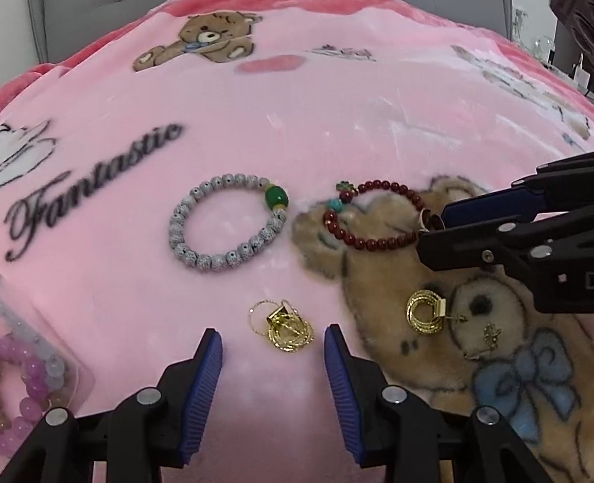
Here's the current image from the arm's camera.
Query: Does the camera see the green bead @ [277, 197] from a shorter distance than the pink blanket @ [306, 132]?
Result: yes
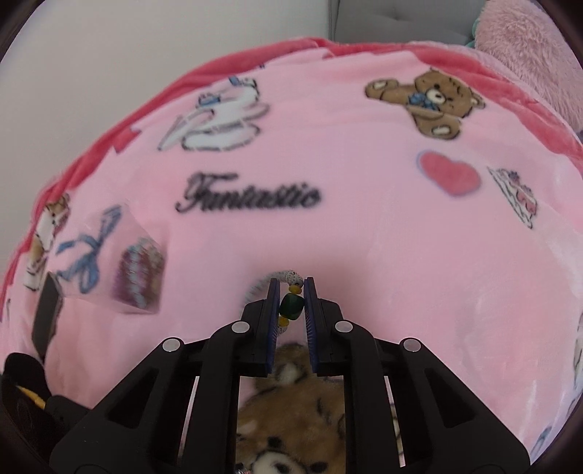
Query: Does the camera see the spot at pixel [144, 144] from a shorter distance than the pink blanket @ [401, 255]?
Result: no
